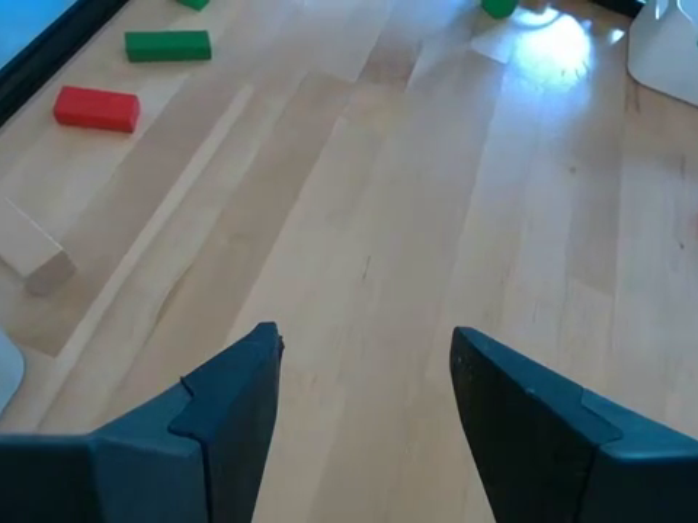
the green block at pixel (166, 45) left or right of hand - Left
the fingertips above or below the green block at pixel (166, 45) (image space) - Below
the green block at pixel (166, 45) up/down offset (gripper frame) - Up by 0.100 metres
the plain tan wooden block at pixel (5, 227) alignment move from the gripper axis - Left by 0.222 metres, down by 0.025 metres
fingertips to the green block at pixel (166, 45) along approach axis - 0.378 metres
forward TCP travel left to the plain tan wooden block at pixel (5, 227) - 0.202 metres
